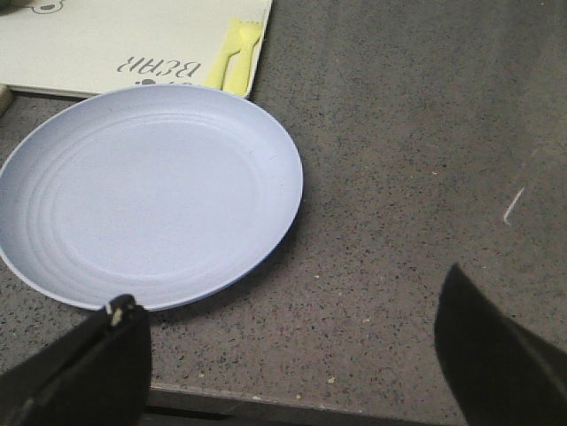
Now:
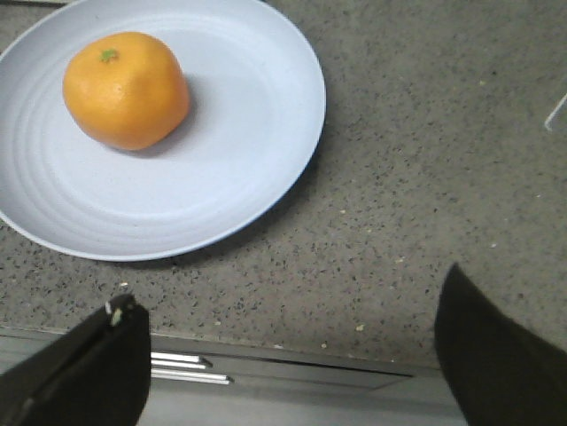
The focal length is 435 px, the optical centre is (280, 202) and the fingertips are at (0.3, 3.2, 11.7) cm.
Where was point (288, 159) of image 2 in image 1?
[269, 229]
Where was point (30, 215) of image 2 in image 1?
[37, 273]
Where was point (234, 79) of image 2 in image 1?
[224, 163]
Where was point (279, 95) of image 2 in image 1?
[263, 177]
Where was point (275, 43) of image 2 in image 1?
[262, 135]
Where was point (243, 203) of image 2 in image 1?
[229, 266]
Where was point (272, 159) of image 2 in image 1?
[256, 229]
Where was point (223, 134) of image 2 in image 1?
[213, 208]
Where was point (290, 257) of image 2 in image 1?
[269, 316]
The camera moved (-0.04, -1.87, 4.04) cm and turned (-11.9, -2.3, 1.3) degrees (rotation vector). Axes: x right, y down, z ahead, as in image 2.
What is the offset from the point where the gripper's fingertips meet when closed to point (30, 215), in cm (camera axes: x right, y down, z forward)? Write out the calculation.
Same point in image 1: (37, 273)
Lens distortion: small
Corrected for the turn = (37, 273) rotated by (11.9, 2.3, -1.3) degrees = (63, 187)
Parallax in x = 63 - 30 = 33 px
Pixels from centre = 63 - 280 = -217 px
Depth = (focal length * move right - pixels from centre * move ahead) / parallax = (435 * (-0.04) - (-217) * 4.04) / 33 = (-17.4 - (-876.68)) / 33 = 859.28 / 33 = 26.0 cm
Right of the camera: about -14.7 cm
Down from the camera: about 0.7 cm
Offset = (right, down, depth) - fingertips = (-14.7, 0.7, 26.0) - (0.3, 3.2, 11.7) = (-15.0, -2.5, 14.3) cm
Is that point where the fingertips would close? no
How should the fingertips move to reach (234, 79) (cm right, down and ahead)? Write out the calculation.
Same point in image 1: (224, 163)
Lens distortion: small
Corrected for the turn = (224, 163) rotated by (11.9, 2.3, -1.3) degrees = (238, 70)
Parallax in y = 70 - 79 = -9 px, too small to triangulate
Depth: about 32.5 cm
Right of the camera = (x - centre x) * depth / focal length = (234 - 280) * 32.5 / 435 = -3.4 cm
Down from the camera = (y - centre y) * depth / focal length = (79 - 202) * 32.5 / 435 = -9.2 cm
Offset = (right, down, depth) - fingertips = (-3.4, -9.2, 32.5) - (0.3, 3.2, 11.7) = (-3.7, -12.4, 20.8) cm
Is that point where the fingertips would close? no
